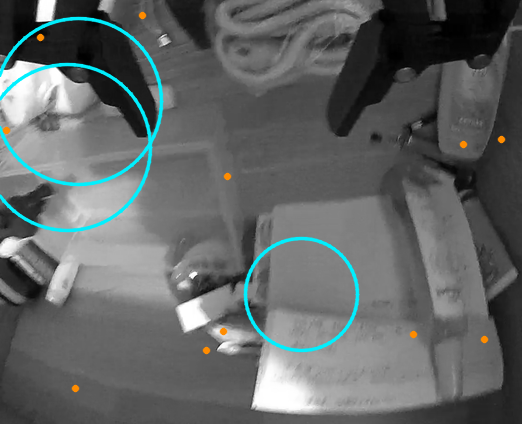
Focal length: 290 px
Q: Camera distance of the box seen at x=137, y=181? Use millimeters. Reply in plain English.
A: 304 millimeters, roughly.
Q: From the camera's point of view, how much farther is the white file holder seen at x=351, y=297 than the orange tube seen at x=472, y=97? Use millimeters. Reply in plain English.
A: 68 millimeters behind.
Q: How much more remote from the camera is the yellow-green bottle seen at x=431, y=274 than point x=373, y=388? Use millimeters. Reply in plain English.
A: The gap is 31 millimeters.
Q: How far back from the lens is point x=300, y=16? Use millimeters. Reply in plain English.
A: About 148 millimeters from the camera.
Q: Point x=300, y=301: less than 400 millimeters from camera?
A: yes
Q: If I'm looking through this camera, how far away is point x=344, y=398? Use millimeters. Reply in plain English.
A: Close to 152 millimeters.
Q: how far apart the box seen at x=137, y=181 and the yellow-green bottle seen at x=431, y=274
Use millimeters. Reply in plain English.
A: Estimated: 306 millimeters.
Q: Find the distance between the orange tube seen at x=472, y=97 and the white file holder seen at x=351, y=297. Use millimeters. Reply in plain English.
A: approx 200 millimeters
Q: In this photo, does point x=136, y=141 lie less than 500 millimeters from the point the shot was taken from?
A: yes
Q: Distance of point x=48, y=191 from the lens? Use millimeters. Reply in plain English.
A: Point x=48, y=191 sits about 184 millimeters away.
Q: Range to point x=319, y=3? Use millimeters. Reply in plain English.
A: It's roughly 141 millimeters from the lens.
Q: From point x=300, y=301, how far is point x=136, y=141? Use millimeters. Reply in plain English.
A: Approximately 190 millimeters.
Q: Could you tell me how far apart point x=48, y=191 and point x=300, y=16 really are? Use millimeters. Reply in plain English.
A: Around 228 millimeters, point to point.
